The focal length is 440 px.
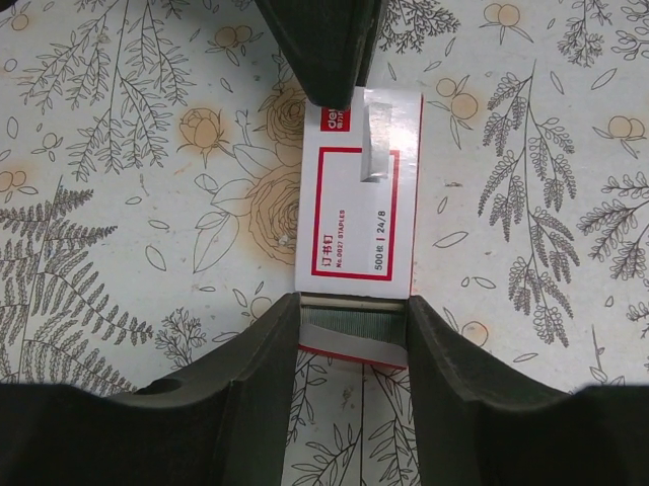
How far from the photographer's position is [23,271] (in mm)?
177

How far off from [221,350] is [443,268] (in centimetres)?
8.8

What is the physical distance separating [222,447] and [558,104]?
0.170 m

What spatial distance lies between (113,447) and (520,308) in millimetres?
138

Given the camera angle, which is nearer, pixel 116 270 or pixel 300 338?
pixel 300 338

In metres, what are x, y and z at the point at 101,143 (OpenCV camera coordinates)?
(-0.091, -0.041, 0.187)

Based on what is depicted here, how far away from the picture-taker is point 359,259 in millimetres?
144

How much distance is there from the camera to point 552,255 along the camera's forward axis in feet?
0.491

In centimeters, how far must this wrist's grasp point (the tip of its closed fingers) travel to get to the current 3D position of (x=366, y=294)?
0.7

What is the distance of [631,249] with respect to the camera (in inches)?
5.75

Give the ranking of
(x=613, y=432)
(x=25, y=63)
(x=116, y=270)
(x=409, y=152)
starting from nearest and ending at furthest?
(x=613, y=432)
(x=409, y=152)
(x=116, y=270)
(x=25, y=63)

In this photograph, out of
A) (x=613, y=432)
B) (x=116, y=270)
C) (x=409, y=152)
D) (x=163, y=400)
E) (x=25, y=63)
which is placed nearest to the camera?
(x=613, y=432)

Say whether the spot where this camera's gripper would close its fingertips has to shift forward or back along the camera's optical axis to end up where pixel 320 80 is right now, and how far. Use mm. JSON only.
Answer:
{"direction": "back", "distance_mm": 19}

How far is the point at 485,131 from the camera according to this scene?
0.543 ft

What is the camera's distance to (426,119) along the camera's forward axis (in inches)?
6.69

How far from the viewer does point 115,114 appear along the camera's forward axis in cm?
19.0

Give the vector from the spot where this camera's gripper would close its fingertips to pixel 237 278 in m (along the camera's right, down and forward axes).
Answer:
(-0.042, -0.007, 0.015)

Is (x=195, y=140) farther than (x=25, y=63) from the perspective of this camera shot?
No

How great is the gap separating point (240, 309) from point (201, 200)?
4.6cm

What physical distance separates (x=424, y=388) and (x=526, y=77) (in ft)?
0.450

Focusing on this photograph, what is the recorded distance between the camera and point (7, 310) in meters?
0.173

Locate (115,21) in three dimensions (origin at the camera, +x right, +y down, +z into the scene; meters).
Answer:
(-0.093, -0.099, 0.203)

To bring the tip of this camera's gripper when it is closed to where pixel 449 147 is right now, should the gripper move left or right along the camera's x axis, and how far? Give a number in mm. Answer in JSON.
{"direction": "right", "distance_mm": 38}

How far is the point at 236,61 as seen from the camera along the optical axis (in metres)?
0.189

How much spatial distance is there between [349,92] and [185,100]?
0.088 meters

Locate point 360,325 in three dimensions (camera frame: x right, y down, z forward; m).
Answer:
(0.012, 0.027, 0.144)

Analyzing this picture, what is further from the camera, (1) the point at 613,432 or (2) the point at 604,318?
(2) the point at 604,318
